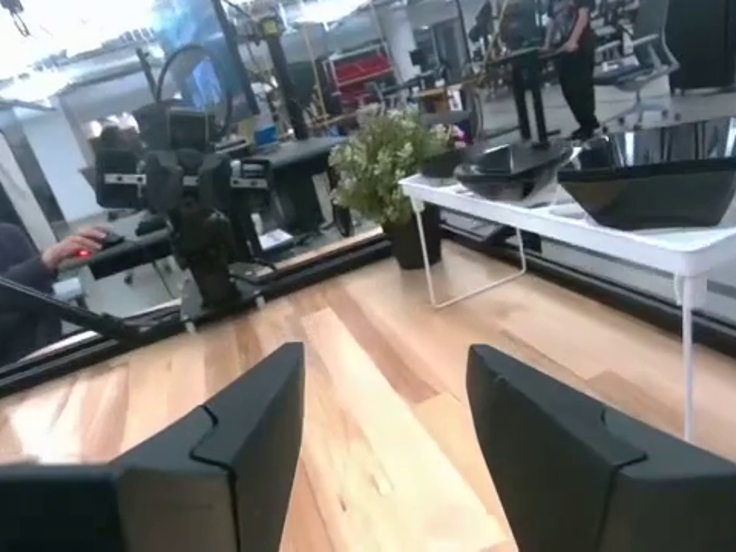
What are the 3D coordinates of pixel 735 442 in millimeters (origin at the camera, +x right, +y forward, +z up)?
(220, 308, -100)

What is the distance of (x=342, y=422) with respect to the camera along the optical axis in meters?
0.39

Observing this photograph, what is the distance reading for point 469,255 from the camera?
63.4cm

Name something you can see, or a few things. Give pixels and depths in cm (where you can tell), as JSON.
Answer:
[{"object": "tray", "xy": [707, 236], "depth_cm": 24.4}, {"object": "plates", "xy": [519, 160]}]

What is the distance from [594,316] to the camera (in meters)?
0.45

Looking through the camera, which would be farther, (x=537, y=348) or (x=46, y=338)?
(x=46, y=338)

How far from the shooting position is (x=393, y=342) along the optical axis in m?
0.49

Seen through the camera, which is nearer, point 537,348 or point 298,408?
point 298,408

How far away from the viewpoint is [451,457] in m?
0.34

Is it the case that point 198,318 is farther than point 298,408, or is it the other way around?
point 198,318

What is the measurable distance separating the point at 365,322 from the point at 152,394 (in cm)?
23.2

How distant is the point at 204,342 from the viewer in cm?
57.6

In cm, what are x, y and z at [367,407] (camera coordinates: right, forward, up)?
(-0.1, 40.5, -10.7)

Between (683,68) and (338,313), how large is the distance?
14.654 ft

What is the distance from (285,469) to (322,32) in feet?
10.88

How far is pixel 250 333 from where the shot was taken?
572mm

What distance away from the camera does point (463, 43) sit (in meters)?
3.18

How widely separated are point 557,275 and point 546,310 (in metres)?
0.07
